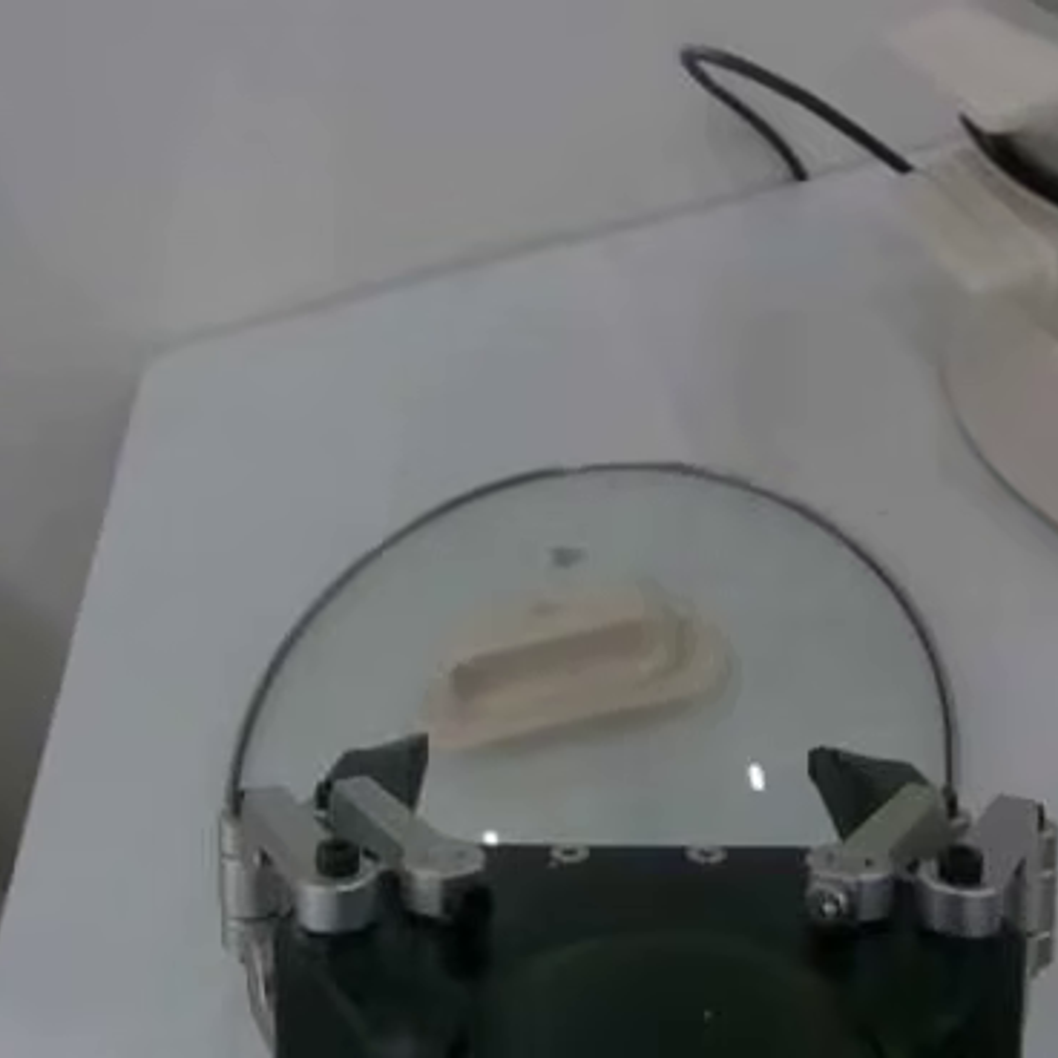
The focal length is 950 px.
> depth of the cream handle
343 mm
> Planning a pinch grasp on the cream handle: how wide is it?
45 mm
> How big is the cream handle along its longest side?
108 mm
